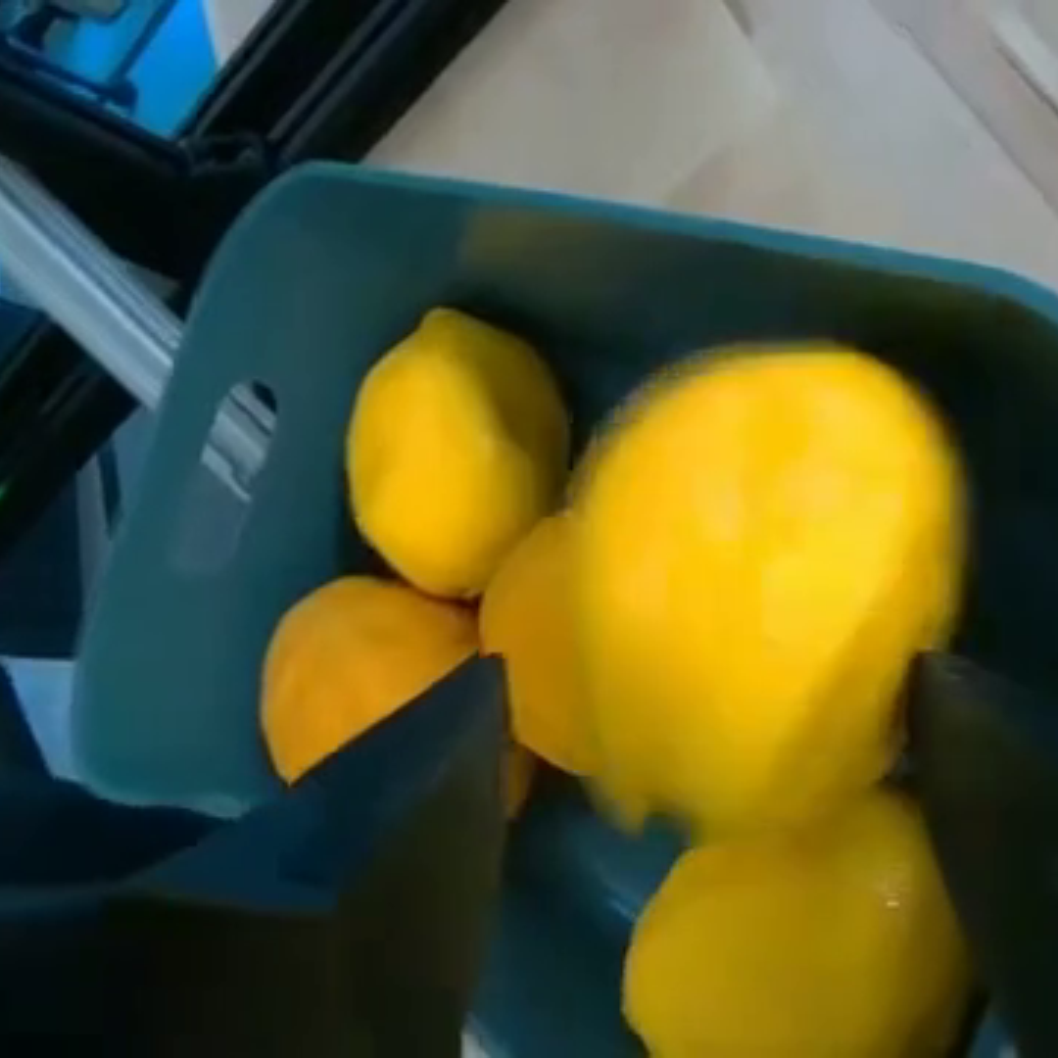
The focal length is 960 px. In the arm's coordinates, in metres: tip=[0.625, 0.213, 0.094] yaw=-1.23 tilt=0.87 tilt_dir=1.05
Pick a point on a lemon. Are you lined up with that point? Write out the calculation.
Lemon: pixel (768, 615)
Spot straight below the gripper: (730, 691)
Error right in the picture ≈ 0.006 m
Error up in the picture ≈ 0.008 m
Picture right, in the arm's axes = (cos(yaw), sin(yaw)) = (cos(-1.23), sin(-1.23)) = (0.334, -0.942)
Picture up, in the arm's axes = (-sin(yaw), cos(yaw)) = (0.942, 0.334)
Move = error right × picture right + error up × picture up = 0.006 × (0.334, -0.942) + 0.008 × (0.942, 0.334) = (0.010, -0.003) m
Target = tip + move = (0.625, 0.213) + (0.010, -0.003) = (0.635, 0.210) m
Length of the move = √(0.010² + (-0.003)²) = 0.010 m
Lined up (within 0.02 m)? 0.010 < 0.02, so yes
